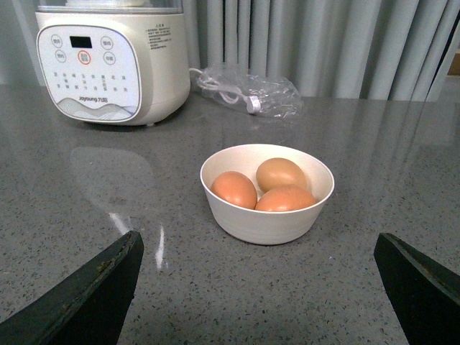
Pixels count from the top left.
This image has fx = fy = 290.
forward distance from fingertips along the gripper's pointing direction to the matt cream bowl near (x=267, y=220) = 9.5 centimeters
the matt cream bowl near (x=267, y=220) sideways correction = Right by 2.0 centimeters
